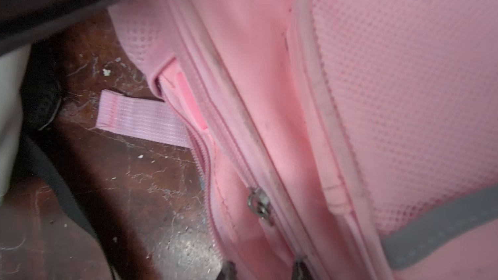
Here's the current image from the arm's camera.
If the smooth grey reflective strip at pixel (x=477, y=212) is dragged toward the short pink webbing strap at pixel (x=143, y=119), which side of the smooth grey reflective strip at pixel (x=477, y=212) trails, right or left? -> right
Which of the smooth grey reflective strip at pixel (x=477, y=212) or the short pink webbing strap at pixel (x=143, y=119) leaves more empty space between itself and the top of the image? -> the smooth grey reflective strip
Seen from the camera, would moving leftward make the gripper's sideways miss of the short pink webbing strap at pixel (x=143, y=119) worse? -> no
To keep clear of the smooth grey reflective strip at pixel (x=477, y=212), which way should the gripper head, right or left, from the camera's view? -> left
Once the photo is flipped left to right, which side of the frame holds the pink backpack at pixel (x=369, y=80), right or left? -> left
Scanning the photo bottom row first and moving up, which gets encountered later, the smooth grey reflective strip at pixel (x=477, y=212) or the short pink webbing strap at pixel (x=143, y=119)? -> the short pink webbing strap
